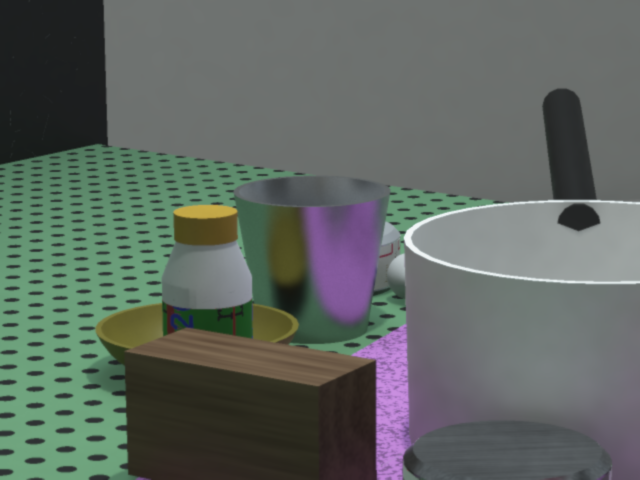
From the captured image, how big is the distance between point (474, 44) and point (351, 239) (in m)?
3.69

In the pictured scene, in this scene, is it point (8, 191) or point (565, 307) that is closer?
point (565, 307)

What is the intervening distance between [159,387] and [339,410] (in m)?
0.08

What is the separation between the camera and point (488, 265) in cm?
105.3

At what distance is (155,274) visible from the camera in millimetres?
1325

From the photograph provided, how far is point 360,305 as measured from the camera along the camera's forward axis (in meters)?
1.17

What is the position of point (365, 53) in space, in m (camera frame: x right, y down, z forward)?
(0.100, -0.411, 4.723)

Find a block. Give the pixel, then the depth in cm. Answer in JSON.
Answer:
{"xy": [248, 410], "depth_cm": 90.9}

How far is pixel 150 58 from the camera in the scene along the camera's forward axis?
179.98 inches

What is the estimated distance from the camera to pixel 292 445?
900 mm

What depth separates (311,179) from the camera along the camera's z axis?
121.8 cm

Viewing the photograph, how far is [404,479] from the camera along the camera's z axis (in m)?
0.87

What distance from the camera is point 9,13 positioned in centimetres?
166.7

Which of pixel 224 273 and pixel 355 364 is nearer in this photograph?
pixel 355 364

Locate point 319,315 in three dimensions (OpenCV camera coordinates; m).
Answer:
(0.000, 0.041, 1.160)

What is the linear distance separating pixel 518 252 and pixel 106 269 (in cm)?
36.3

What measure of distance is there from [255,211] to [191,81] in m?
3.48

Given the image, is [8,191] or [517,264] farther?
[8,191]
